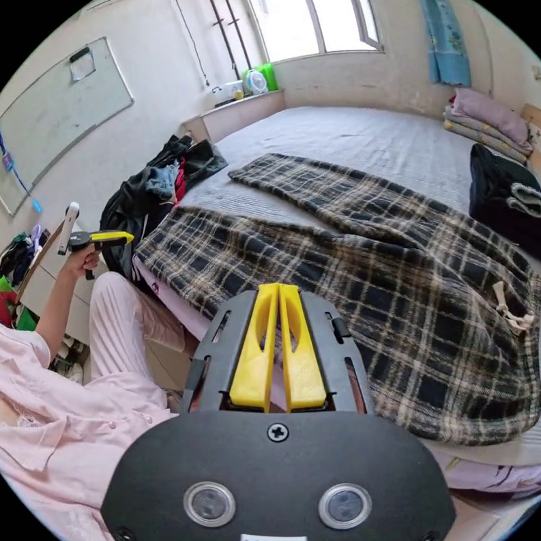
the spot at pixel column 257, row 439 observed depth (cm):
4.0
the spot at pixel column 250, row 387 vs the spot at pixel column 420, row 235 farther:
spot at pixel column 420, row 235
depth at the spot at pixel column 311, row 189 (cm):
49.9
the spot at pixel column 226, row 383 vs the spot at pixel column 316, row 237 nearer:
spot at pixel column 226, row 383
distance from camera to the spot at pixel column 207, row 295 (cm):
35.8
